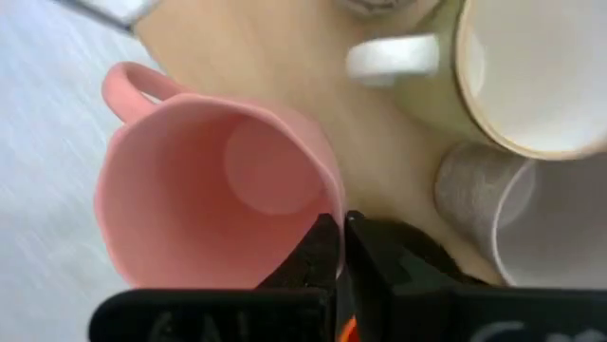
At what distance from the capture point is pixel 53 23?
260 millimetres

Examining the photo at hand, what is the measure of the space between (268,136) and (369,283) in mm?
104

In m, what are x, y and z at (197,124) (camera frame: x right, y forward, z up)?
(-0.044, 0.126, 0.020)

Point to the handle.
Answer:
[133,85]

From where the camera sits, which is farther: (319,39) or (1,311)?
(1,311)

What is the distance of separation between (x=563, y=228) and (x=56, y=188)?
0.421 metres

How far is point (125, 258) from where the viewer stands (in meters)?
0.112

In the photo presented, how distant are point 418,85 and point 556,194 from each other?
0.141m

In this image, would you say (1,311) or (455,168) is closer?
(455,168)

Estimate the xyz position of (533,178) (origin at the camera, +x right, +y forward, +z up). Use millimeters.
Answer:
(179, 238, -4)

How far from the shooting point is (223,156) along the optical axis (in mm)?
160

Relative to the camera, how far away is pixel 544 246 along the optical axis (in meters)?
0.197

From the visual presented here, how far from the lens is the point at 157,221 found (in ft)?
0.417

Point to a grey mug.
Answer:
(518, 223)

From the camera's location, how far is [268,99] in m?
0.237

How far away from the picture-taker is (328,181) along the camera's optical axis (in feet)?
0.317

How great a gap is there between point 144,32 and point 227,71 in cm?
6.5

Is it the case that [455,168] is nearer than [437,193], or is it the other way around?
[455,168]

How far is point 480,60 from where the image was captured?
0.128m
